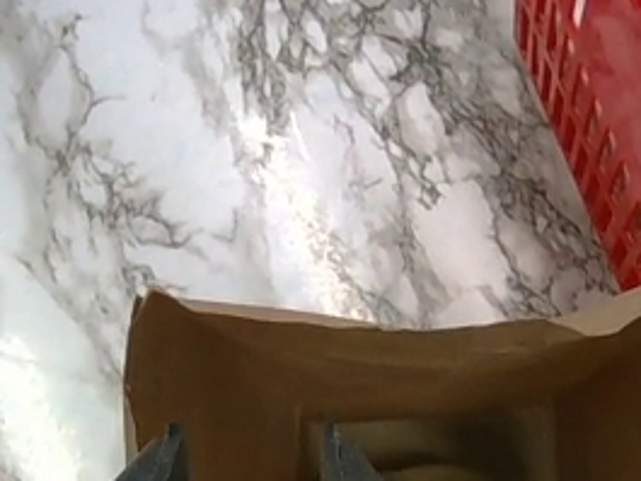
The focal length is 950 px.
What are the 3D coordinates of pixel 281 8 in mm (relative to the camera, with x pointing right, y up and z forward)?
(-22, 126, 535)

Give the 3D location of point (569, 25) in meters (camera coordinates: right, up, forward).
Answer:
(0.101, 0.087, 0.399)

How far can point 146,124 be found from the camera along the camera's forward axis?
520mm

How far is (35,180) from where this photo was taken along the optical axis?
515 mm

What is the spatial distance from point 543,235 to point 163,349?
1.132 feet

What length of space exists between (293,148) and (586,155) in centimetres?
15.2

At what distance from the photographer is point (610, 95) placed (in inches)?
14.64

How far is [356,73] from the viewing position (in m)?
0.522

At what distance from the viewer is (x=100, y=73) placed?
530 millimetres

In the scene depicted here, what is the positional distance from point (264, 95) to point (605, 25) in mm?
217

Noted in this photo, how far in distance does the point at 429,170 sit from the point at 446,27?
81mm

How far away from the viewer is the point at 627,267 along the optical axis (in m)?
0.438

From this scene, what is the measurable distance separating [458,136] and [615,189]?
0.112 metres

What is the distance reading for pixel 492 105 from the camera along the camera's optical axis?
512mm

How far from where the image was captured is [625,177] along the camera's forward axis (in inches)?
15.46

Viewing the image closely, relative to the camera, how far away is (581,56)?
1.288 ft

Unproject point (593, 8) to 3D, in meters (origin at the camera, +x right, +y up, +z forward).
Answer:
(0.099, 0.083, 0.355)

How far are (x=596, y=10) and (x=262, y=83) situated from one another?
0.214m
